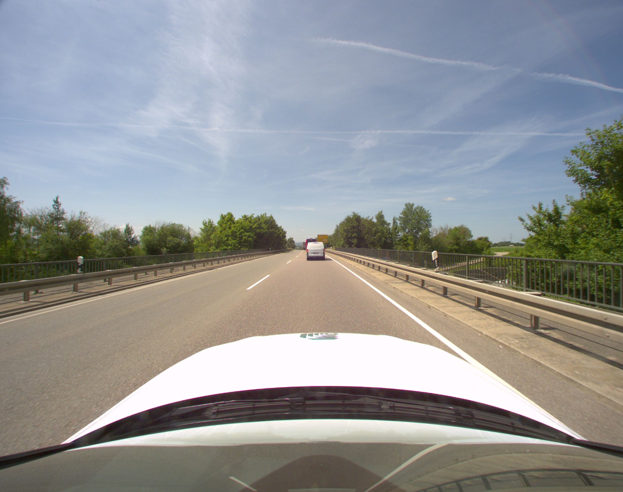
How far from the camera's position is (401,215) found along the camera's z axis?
68.4 m

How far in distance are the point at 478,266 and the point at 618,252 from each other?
122 inches

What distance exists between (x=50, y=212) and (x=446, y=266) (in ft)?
182

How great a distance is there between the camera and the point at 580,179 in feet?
23.5

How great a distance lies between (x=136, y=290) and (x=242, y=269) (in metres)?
7.85

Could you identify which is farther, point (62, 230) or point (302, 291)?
point (62, 230)

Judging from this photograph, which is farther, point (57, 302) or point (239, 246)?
point (239, 246)

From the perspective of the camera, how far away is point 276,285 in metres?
9.02

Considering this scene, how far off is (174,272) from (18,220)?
1334 inches

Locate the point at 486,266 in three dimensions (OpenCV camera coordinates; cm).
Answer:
(578, 74, 790)

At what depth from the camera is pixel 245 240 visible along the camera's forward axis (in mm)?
40725

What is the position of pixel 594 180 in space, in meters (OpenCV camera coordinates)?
(8.34, -1.91, 6.97)

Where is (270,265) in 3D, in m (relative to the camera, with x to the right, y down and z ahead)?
(-3.79, 1.68, 19.35)

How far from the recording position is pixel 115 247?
38432 mm

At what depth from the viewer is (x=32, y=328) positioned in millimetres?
4749

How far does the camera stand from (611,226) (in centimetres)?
712

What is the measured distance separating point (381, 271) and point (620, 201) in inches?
319

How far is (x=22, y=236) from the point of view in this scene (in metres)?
31.1

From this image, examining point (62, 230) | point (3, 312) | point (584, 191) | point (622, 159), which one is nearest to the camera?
point (3, 312)

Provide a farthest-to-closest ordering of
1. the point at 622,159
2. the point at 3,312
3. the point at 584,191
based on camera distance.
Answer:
the point at 584,191
the point at 622,159
the point at 3,312

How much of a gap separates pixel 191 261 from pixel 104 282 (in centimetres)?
500

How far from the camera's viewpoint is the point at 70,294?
786 centimetres

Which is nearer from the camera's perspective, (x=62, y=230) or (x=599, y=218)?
(x=599, y=218)
